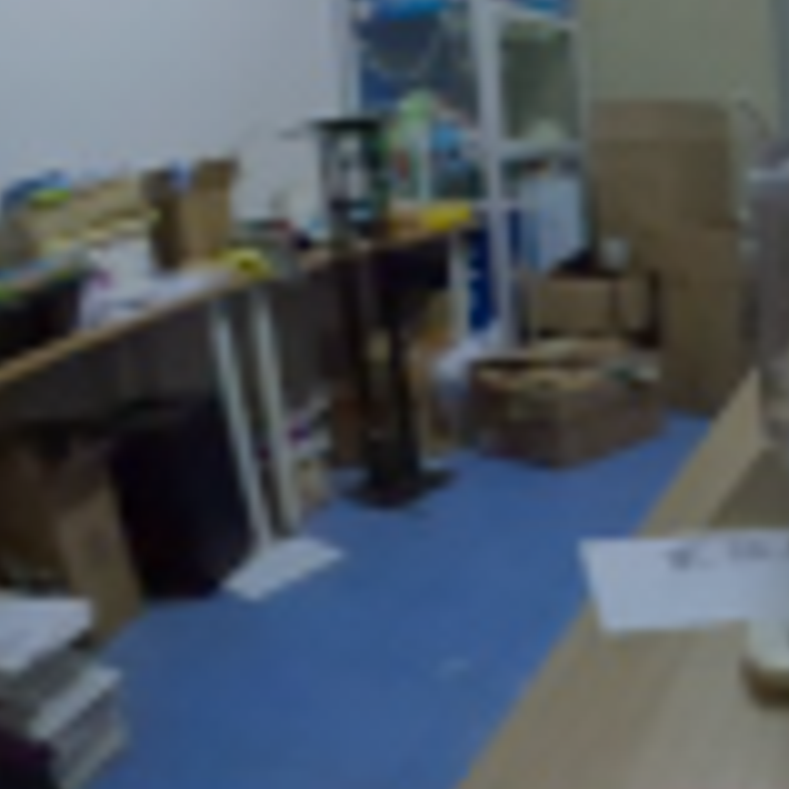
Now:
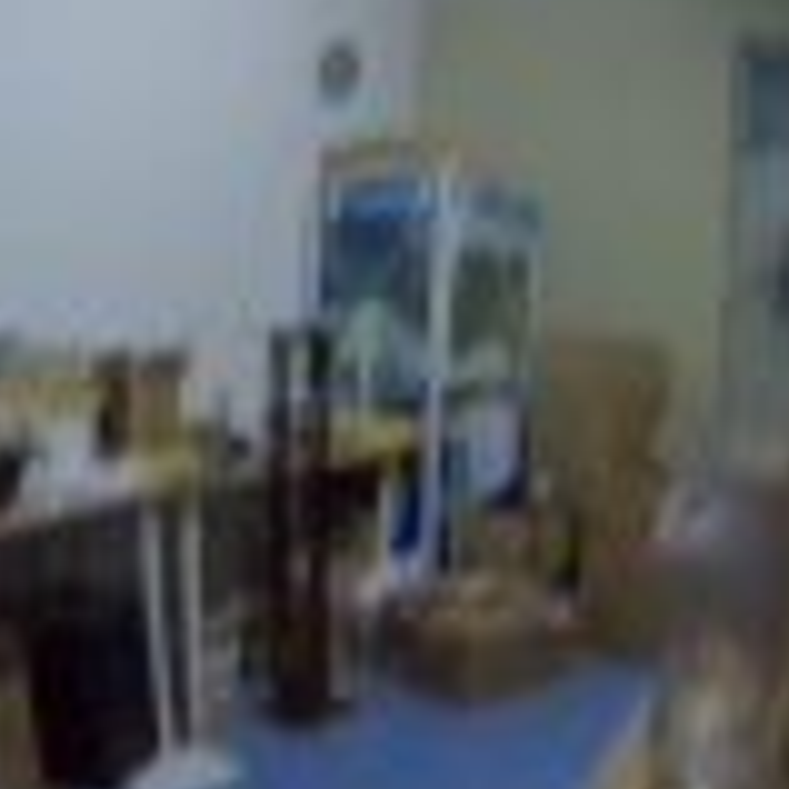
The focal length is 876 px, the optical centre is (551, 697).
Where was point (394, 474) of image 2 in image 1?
[462, 252]
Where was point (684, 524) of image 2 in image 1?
[770, 170]
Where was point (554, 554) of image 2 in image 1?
[634, 315]
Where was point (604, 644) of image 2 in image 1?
[694, 400]
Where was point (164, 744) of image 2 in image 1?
[260, 538]
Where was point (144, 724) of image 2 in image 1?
[238, 521]
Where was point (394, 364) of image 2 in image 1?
[449, 149]
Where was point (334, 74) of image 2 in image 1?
out of view
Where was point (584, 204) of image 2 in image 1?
out of view
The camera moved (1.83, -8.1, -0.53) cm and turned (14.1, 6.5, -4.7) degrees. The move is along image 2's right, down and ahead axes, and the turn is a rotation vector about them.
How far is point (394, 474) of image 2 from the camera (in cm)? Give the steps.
Same point in image 1: (462, 252)
Lens distortion: too large to triangulate
Depth by eye ≈ 316.5 cm
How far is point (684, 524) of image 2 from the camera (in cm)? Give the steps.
Same point in image 1: (770, 170)
Lens distortion: too large to triangulate
Depth by eye ≈ 51.8 cm
